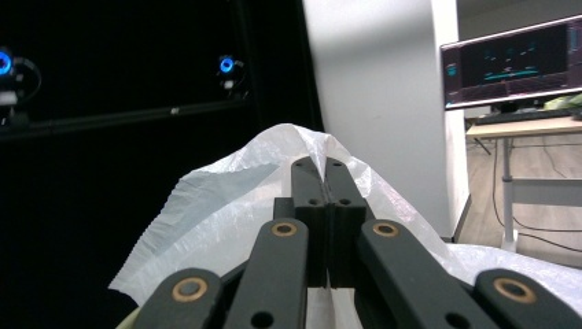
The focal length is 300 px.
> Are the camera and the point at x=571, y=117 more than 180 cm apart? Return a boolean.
False
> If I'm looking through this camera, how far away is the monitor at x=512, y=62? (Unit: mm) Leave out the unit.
1477
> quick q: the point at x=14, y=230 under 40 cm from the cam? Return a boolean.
False
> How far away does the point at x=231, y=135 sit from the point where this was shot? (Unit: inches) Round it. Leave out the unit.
61
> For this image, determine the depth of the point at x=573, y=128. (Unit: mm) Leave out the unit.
1121
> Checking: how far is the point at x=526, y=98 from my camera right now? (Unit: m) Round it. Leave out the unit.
1.48
